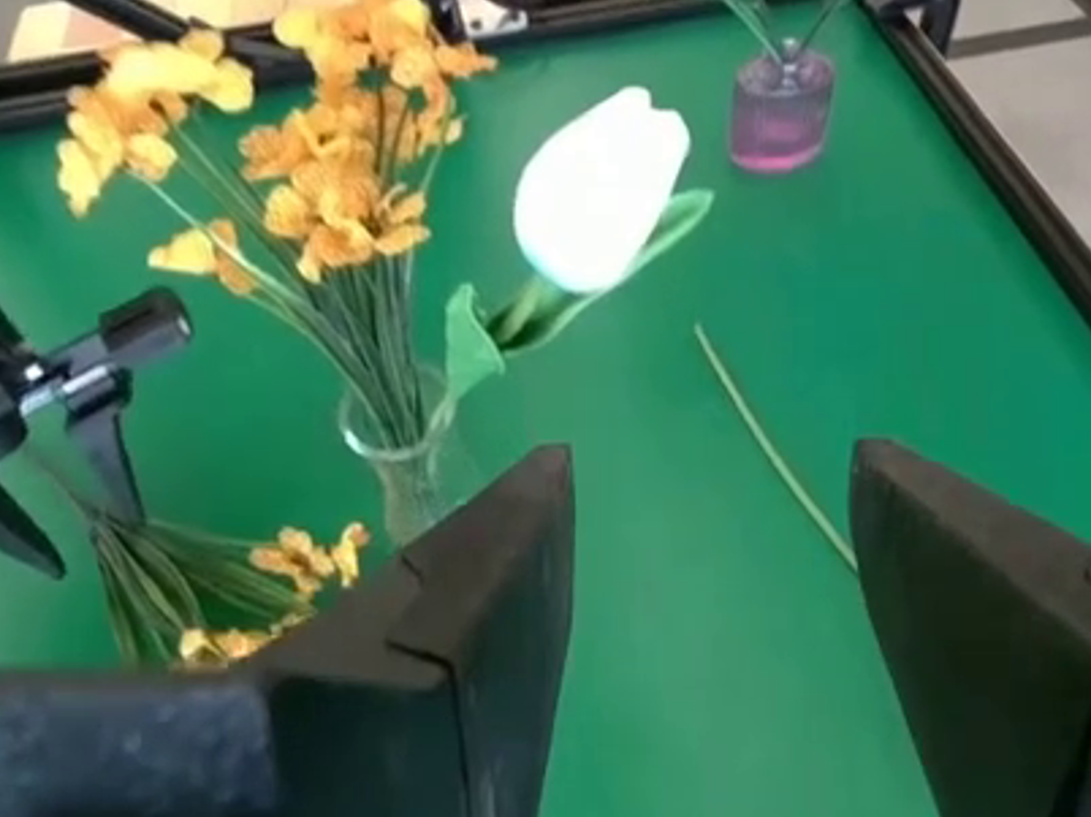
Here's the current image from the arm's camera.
Which one is closer up, the thin loose stem or the small pink vase? Use a full sentence. Of the two, the thin loose stem and the small pink vase, the one nearest the camera is the thin loose stem.
I'm curious how wide the small pink vase is. Use a full sentence. To fit around the small pink vase, the fingers should spread 6.2 cm.
please estimate depth for the white bloom
Use a full sentence. In this image, the depth of the white bloom is roughly 19.2 cm.
